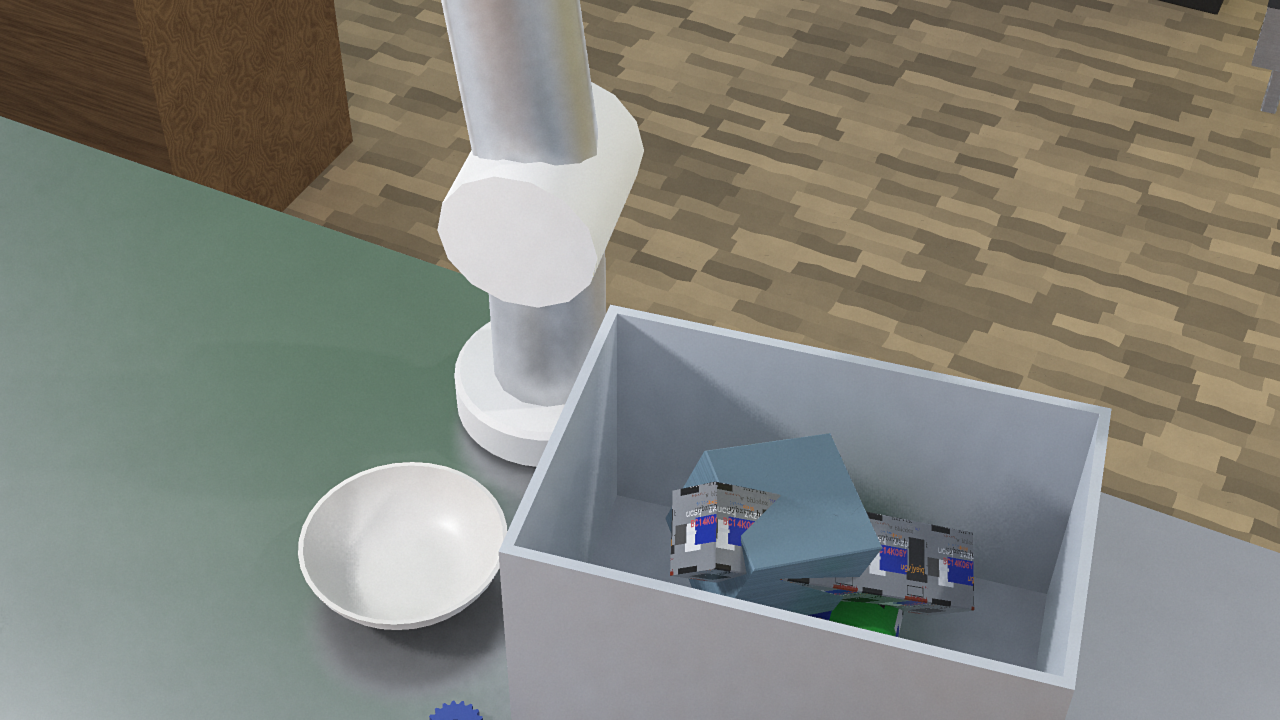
Looking through the camera, the box at (x=794, y=524) is about 92 centimetres away.
Of the surface at (x=607, y=291) and the bowl at (x=402, y=545), the one sitting further away is the surface at (x=607, y=291).
The surface at (x=1049, y=601) has a depth from the camera of 104 centimetres.
The front-to-back separation from the surface at (x=227, y=277) back to the surface at (x=1090, y=136) is 151 centimetres.
distance from the box at (x=794, y=524) to the bowl at (x=402, y=545) is roughly 30 centimetres
Seen from the camera, the surface at (x=510, y=413) lies at a depth of 115 centimetres.
Seen from the camera, the surface at (x=605, y=168) lies at a depth of 104 centimetres.
